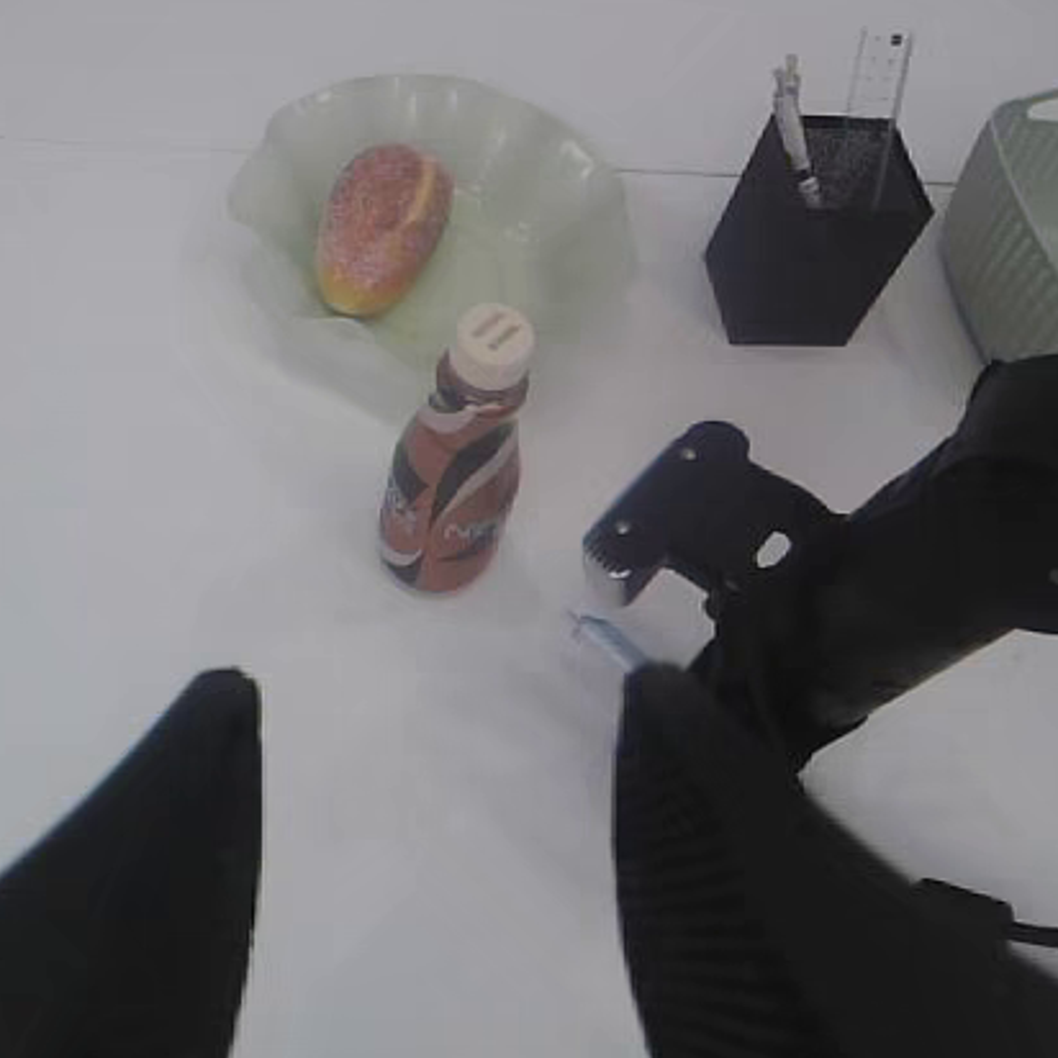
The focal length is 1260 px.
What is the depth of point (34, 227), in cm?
69.9
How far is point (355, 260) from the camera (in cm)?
65.7
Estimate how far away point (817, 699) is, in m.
0.444
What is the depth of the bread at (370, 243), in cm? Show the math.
Actual span ≈ 9.8 cm
Edge pixels: (338, 308), (418, 149)
Apparent span = sqrt((418 - 338)^2 + (308 - 149)^2) = 178 px
Depth = focal length * actual span / apparent span = 1260 * 9.8 / 178 = 69.4 cm
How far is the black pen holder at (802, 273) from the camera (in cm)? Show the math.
Actual span ≈ 12.9 cm
Edge pixels: (764, 343), (871, 121)
Apparent span = sqrt((871 - 764)^2 + (343 - 121)^2) = 246 px
Depth = focal length * actual span / apparent span = 1260 * 12.9 / 246 = 66.1 cm
